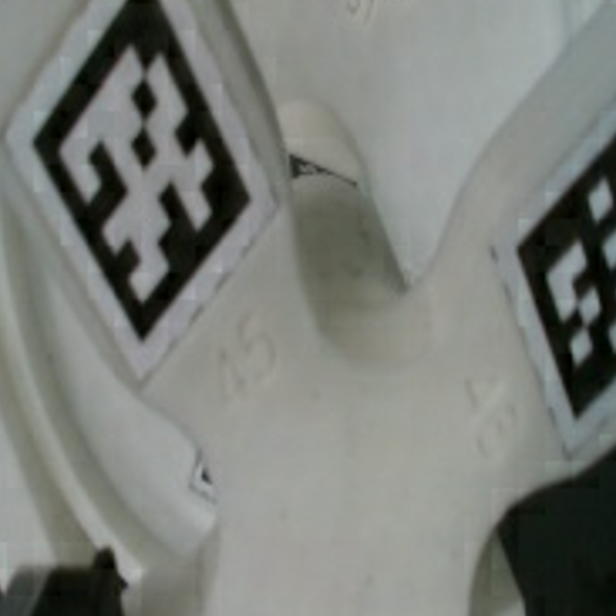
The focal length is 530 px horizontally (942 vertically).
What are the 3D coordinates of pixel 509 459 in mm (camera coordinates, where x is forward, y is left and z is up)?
(82, -31, -13)

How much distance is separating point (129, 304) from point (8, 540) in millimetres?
135

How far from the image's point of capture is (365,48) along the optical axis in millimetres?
173

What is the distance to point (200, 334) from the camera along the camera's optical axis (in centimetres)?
7.2

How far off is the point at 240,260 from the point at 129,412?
0.454ft

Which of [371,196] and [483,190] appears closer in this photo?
[483,190]

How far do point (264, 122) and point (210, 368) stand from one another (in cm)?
2.1

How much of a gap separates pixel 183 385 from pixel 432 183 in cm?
13.1

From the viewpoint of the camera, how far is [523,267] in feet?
0.24

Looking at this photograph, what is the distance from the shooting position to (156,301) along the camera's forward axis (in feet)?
0.23

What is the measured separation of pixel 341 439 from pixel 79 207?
40 millimetres

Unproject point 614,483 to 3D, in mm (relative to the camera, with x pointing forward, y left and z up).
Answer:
(228, -131, -42)

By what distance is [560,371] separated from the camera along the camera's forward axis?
0.257 feet

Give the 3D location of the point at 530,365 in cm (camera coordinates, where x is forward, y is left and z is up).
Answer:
(7.8, -3.3, -0.5)

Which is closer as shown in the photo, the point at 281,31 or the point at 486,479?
the point at 486,479

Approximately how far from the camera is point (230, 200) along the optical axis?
6.8 centimetres

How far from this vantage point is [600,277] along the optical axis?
0.245ft

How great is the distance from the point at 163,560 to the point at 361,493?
14.4 cm

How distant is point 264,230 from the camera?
0.227ft

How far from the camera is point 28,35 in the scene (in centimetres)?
6.0

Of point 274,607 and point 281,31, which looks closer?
point 274,607
